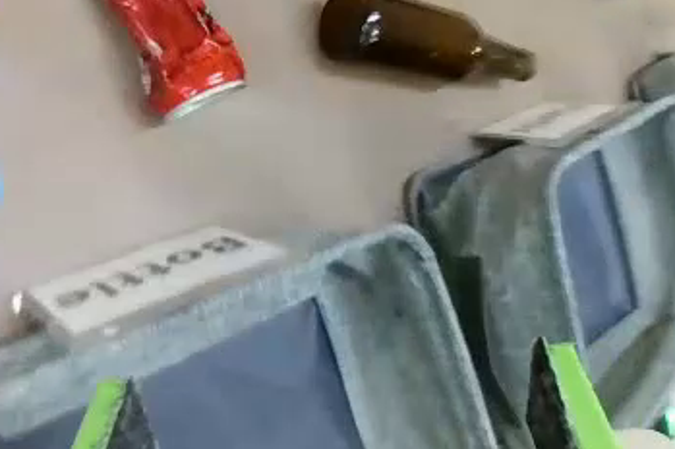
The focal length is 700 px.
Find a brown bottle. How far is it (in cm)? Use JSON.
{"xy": [366, 26], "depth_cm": 42.9}
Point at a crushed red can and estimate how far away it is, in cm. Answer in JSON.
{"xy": [190, 60], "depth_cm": 35.7}
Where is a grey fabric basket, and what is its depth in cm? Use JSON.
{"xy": [376, 287], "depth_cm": 41.7}
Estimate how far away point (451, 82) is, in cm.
53.5
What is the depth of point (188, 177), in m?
0.391
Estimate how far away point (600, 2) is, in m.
0.715
